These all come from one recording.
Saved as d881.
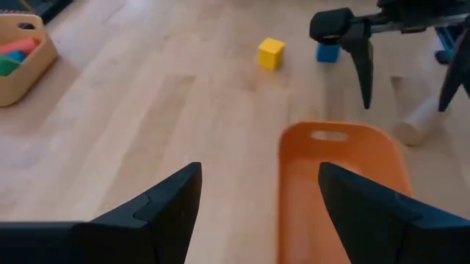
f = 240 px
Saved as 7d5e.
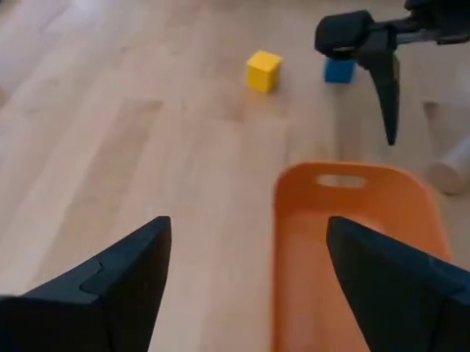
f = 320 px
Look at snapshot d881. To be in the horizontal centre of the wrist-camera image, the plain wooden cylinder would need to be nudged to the left.
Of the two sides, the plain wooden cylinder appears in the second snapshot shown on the right.
